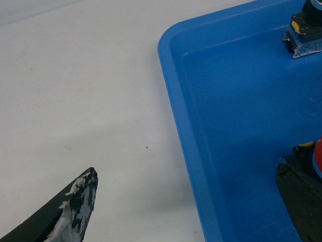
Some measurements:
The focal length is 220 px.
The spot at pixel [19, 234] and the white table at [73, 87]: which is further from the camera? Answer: The white table at [73, 87].
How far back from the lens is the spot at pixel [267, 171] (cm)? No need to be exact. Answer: About 20 centimetres.
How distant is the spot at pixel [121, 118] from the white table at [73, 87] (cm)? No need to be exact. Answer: About 8 centimetres.
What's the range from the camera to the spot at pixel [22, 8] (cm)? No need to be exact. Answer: About 37 centimetres.
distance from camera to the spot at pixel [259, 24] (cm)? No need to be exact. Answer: About 25 centimetres.
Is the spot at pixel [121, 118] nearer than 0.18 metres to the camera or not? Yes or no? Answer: No.
